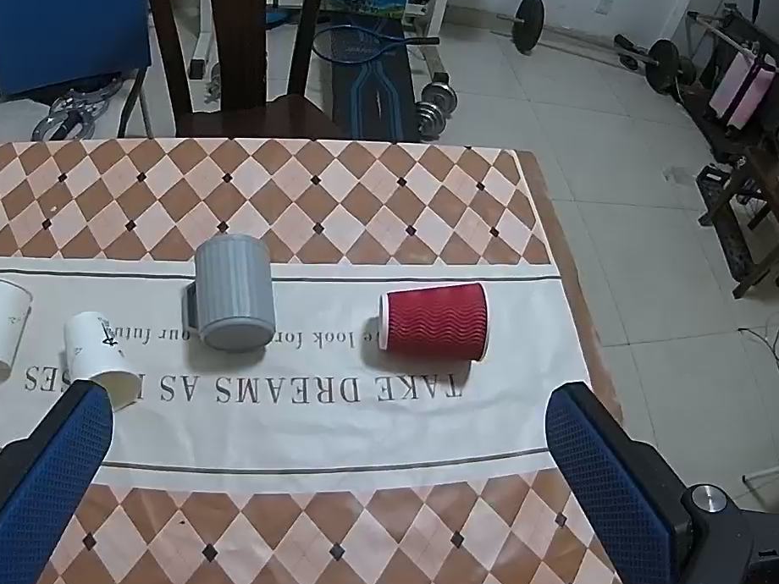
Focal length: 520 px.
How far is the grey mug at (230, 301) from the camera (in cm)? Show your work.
True span ~ 12.1 cm
Endpoints: (230, 234), (230, 351)
Span in the image = 351 - 234 = 117 px
Distance = focal length * true span / span in the image = 520 * 12.1 / 117 = 53.8 cm
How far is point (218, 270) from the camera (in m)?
0.515
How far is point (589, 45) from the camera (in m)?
2.523
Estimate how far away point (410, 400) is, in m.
0.533
